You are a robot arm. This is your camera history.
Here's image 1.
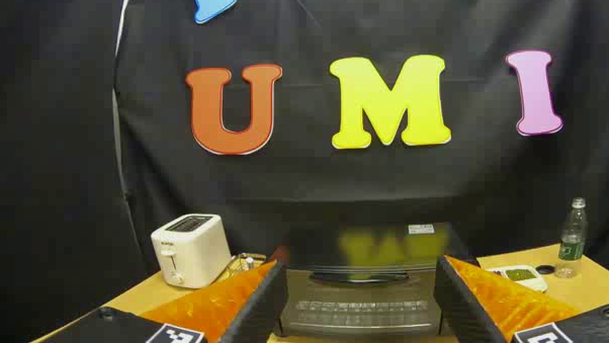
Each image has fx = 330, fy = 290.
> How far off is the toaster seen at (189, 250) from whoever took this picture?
25.4 in
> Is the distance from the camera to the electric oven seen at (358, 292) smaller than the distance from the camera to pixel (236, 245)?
yes
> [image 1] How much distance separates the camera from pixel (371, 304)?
17.2 in
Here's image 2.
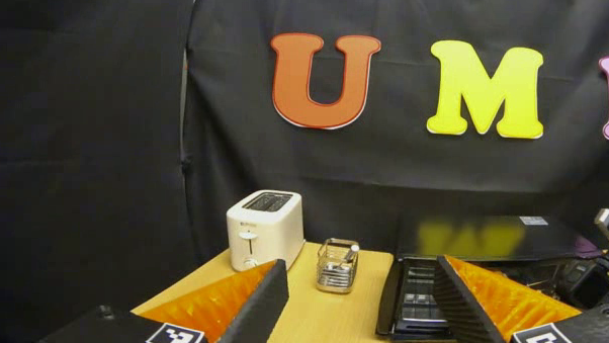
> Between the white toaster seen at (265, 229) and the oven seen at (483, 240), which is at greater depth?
the white toaster
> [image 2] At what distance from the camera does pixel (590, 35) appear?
23.0 in
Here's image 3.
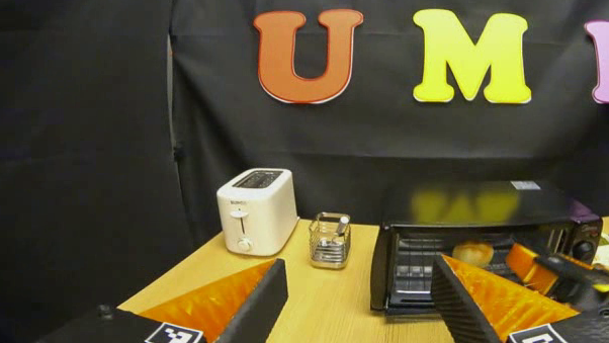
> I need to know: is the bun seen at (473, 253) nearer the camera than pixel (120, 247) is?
yes
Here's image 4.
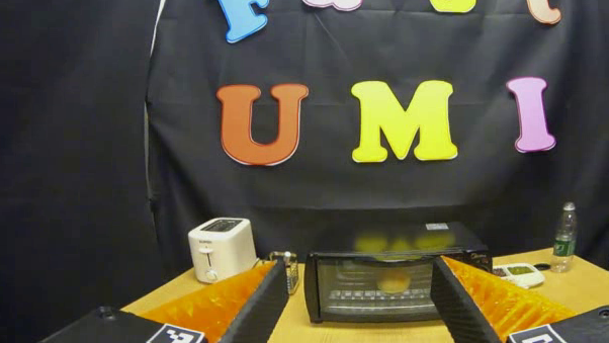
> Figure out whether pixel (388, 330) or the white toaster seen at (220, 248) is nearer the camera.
pixel (388, 330)
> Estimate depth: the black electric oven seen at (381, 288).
21.0 in
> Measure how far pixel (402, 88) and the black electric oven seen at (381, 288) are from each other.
27.8 in
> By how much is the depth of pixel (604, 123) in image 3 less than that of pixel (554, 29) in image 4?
7.1 in
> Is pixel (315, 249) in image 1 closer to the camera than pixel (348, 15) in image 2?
yes
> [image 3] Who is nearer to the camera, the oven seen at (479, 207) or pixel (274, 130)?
the oven seen at (479, 207)
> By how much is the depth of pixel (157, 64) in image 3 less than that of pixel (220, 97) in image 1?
5.1 in
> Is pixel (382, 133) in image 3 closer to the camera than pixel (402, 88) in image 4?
yes
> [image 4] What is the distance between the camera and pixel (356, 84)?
38.5 in
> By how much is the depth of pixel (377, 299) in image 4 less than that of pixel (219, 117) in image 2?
13.0 in
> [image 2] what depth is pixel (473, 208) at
29.6 in
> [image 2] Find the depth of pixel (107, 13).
22.8 in
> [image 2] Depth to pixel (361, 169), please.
32.4 in
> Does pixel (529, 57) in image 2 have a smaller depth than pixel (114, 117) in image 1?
yes
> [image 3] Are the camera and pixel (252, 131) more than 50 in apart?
no
